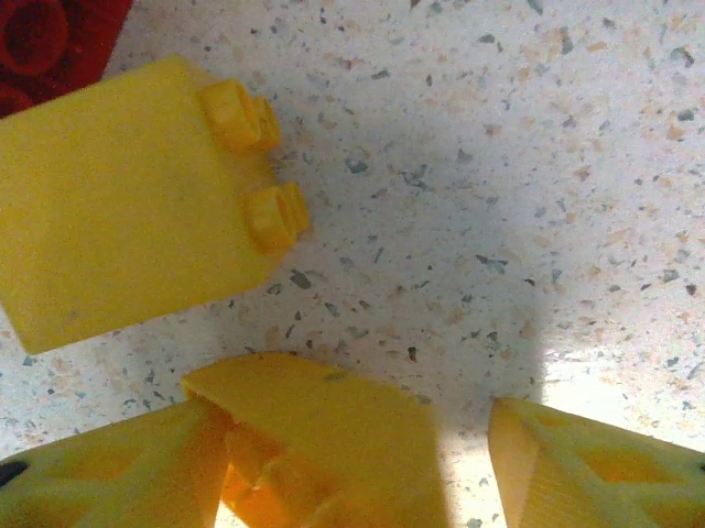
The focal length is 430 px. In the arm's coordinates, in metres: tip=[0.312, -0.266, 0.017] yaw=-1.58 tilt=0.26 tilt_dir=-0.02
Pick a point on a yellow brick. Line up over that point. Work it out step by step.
Yellow brick: at (321, 430)
Spot straight below the gripper: (358, 420)
Error right in the picture ≈ -0.006 m
Error up in the picture ≈ 0.009 m (measured in the arm's xy plane; from this camera angle, the point appears below the landing spot)
Picture right, in the arm's axes = (cos(yaw), sin(yaw)) = (cos(-1.58), sin(-1.58)) = (-0.009, -1.000)
Picture up, in the arm's axes = (-sin(yaw), cos(yaw)) = (1.000, -0.009)
Move = error right * picture right + error up * picture up = -0.006 * (-0.009, -1.000) + 0.009 * (1.000, -0.009) = (0.009, 0.006) m
Target = tip + move = (0.312, -0.266) + (0.009, 0.006) = (0.321, -0.260) m
Length of the move = sqrt(0.009^2 + 0.006^2) = 0.011 m
Lined up to begin with (within 0.02 m)? 0.011 < 0.02, so yes
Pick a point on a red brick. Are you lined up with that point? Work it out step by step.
Red brick: at (44, 37)
Spot straight below the gripper: (358, 420)
Error right in the picture ≈ -0.051 m
Error up in the picture ≈ 0.075 m
Picture right, in the arm's axes = (cos(yaw), sin(yaw)) = (cos(-1.58), sin(-1.58)) = (-0.009, -1.000)
Picture up, in the arm's axes = (-sin(yaw), cos(yaw)) = (1.000, -0.009)
Move = error right * picture right + error up * picture up = -0.051 * (-0.009, -1.000) + 0.075 * (1.000, -0.009) = (0.075, 0.050) m
Target = tip + move = (0.312, -0.266) + (0.075, 0.050) = (0.387, -0.216) m
Length of the move = sqrt(0.075^2 + 0.050^2) = 0.090 m
Lined up (within 0.02 m)? 0.090 >= 0.02, so no
